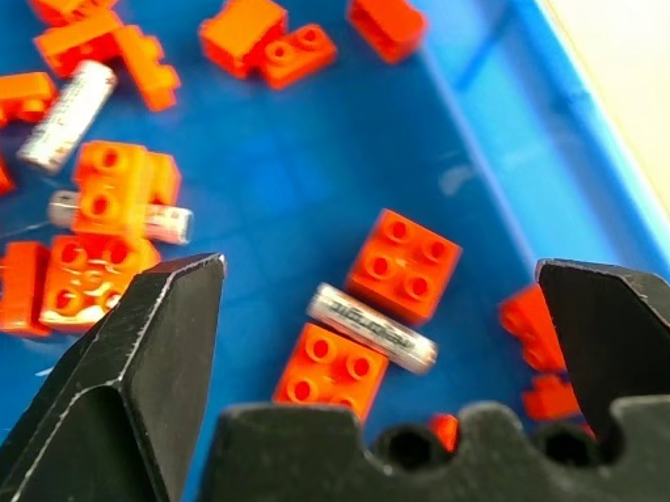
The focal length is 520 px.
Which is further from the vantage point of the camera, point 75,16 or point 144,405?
point 75,16

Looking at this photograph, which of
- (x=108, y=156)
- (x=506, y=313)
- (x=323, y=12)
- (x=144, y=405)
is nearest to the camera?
(x=144, y=405)

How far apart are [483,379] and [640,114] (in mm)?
146

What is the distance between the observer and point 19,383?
168mm

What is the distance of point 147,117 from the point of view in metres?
0.21

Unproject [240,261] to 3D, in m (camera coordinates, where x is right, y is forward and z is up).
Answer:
(-0.035, 0.195, -0.004)

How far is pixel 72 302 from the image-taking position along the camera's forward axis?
167mm

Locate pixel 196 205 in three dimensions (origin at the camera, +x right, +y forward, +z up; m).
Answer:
(-0.053, 0.201, 0.018)

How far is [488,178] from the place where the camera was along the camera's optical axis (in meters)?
0.21

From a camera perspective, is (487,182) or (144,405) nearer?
(144,405)

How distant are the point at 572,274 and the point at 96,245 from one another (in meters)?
0.14

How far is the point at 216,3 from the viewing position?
22.9 cm

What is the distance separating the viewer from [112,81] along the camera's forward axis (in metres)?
0.21

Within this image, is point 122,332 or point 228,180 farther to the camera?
point 228,180

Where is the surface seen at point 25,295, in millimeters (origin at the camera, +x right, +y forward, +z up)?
(-100, 169, -15)

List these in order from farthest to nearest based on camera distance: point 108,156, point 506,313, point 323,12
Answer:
point 323,12
point 506,313
point 108,156

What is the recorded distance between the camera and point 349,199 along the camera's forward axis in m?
0.21

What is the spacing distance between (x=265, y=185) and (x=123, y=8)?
0.334ft

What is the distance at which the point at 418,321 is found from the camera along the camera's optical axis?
18.1 cm

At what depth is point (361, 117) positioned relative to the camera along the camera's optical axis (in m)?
0.22

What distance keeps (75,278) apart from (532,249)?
0.549 feet

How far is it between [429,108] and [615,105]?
0.289 ft
